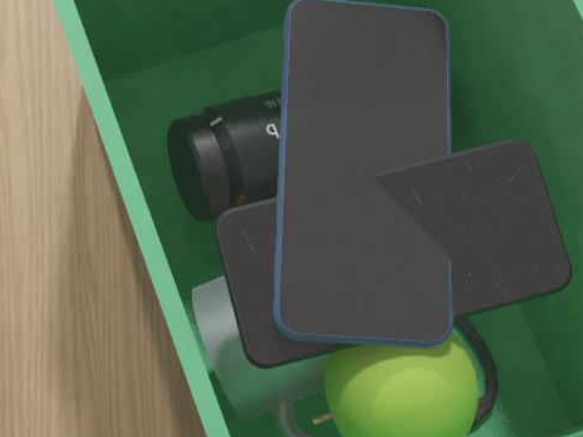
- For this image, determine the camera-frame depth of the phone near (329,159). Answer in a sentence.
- Seen from the camera, the phone near (329,159) lies at a depth of 0.448 m.
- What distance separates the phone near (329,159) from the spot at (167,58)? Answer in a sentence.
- Going straight from the phone near (329,159) to the spot at (167,58) covers 0.213 m.
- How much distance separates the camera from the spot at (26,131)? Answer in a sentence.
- The distance from the camera to the spot at (26,131) is 0.619 m.
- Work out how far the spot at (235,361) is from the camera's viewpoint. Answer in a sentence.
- The estimated depth of the spot at (235,361) from the camera is 0.491 m.
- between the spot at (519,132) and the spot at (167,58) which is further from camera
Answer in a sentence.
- For the spot at (519,132) versus the spot at (167,58), the deeper object is the spot at (167,58).
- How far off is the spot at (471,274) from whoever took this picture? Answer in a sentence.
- In this image, the depth of the spot at (471,274) is roughly 0.441 m.
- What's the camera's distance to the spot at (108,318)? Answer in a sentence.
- The distance between the camera and the spot at (108,318) comes out to 0.591 m.
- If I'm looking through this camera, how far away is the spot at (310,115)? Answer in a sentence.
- Looking through the camera, the spot at (310,115) is about 0.453 m away.
